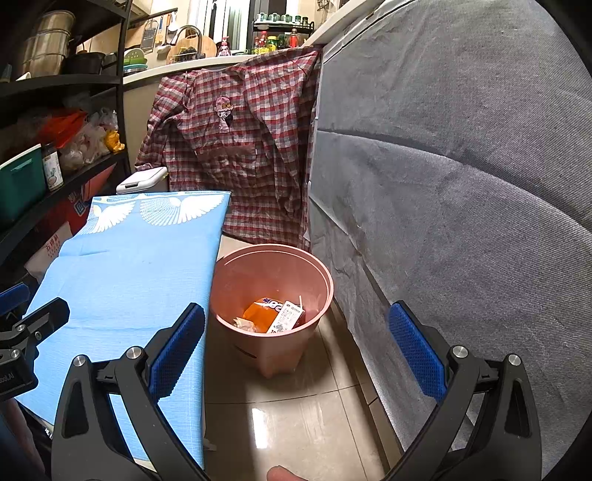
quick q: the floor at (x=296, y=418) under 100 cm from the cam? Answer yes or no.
Yes.
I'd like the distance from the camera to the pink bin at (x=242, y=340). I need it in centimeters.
34.5 cm.
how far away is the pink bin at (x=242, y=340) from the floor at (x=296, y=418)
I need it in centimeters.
27.3 cm.
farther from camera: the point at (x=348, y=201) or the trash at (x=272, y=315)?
The trash at (x=272, y=315).
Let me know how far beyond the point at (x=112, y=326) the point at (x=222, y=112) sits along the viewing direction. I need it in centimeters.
49.4 cm.
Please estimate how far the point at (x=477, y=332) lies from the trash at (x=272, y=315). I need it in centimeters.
47.1 cm.
